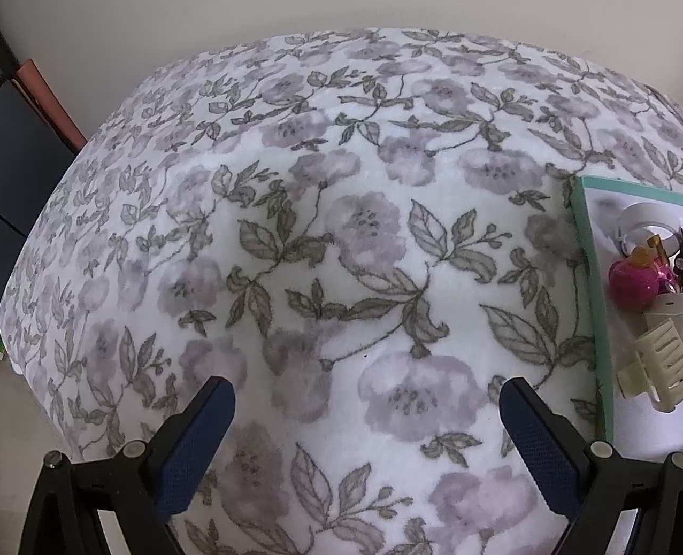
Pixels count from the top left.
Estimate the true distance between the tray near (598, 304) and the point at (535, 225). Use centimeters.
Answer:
Best guess: 8.2 cm.
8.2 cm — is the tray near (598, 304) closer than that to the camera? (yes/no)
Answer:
no
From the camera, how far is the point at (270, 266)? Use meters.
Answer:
0.255 m from the camera.
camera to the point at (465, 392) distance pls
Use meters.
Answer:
It's roughly 0.184 m from the lens.
